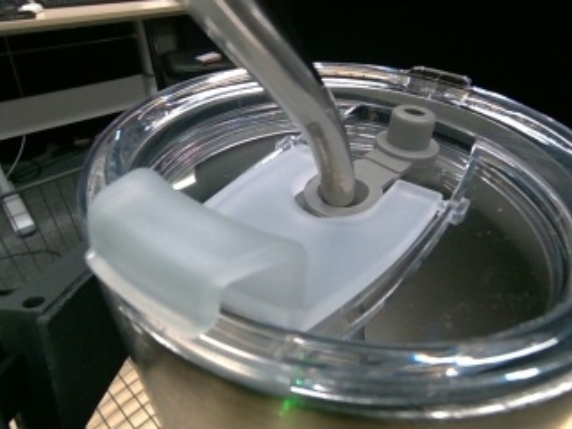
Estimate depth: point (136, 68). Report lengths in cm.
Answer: 190
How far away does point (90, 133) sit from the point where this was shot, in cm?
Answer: 212
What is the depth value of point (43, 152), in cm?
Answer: 203
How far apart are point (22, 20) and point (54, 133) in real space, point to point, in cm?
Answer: 87
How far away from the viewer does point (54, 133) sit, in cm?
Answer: 202
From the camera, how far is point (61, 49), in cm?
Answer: 172
